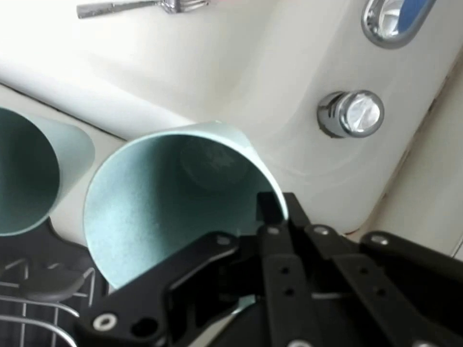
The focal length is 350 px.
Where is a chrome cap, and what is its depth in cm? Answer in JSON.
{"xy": [355, 113], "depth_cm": 29.8}
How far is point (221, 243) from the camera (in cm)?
11.8
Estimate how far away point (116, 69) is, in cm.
51.4
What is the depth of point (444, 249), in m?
0.295
